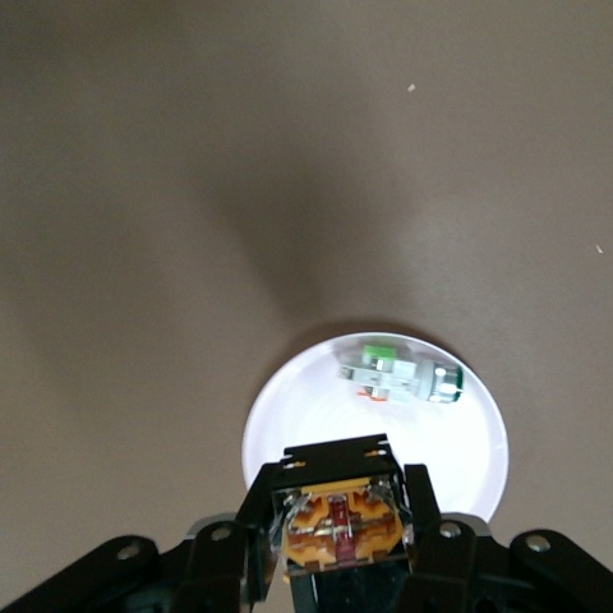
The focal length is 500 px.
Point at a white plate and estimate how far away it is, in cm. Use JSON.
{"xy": [307, 405], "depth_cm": 35.0}
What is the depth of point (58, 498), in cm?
37.0
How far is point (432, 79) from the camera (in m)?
0.32
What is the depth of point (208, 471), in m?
0.36
